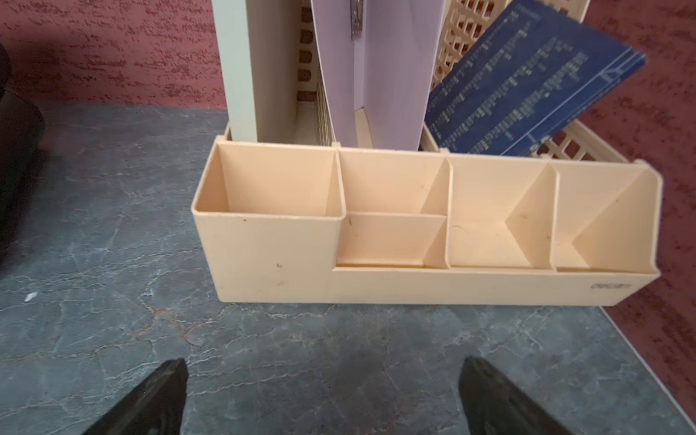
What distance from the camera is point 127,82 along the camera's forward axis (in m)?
0.384

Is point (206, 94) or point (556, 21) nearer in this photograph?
point (556, 21)

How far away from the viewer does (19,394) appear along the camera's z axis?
6.10 inches

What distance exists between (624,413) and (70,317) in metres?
0.380

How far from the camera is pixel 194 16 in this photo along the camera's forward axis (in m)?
0.349

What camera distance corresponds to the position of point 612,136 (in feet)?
1.059

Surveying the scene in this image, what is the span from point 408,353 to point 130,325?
19.7 cm

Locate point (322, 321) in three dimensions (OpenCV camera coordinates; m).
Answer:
(-0.021, 0.072, 0.220)

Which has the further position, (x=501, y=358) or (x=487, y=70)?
(x=487, y=70)

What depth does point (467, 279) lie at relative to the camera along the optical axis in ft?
0.726

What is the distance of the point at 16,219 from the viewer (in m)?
0.229

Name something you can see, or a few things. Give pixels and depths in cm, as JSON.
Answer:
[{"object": "beige lattice file rack", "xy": [428, 284], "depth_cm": 22.0}]

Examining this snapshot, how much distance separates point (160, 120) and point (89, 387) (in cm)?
30.4

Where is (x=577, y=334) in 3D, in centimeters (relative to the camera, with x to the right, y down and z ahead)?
(17.7, 8.5, 25.3)

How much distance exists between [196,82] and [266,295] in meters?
0.343

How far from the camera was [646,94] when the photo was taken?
0.975ft

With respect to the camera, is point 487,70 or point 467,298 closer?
point 467,298

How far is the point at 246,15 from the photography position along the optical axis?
5.80 inches
